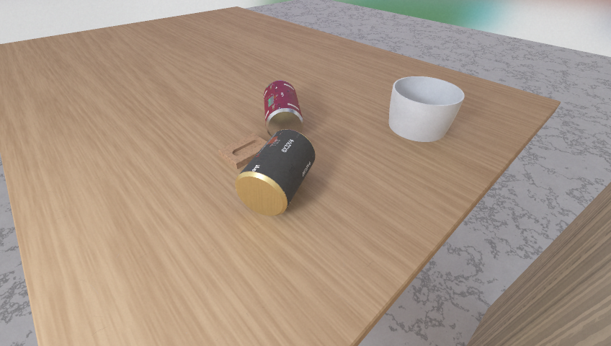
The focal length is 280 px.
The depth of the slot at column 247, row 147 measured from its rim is 0.6 cm.
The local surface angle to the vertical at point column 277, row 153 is 83 degrees.
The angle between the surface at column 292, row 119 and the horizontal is 90 degrees.
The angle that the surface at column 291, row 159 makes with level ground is 38 degrees.
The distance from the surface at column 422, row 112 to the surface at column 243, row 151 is 30.8 cm.
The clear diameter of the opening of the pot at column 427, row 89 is 11.5 cm.
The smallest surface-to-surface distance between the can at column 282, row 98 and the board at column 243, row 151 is 1.3 cm.
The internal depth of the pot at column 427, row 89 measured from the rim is 7.3 cm.
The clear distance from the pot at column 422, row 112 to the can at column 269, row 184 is 19.0 cm.
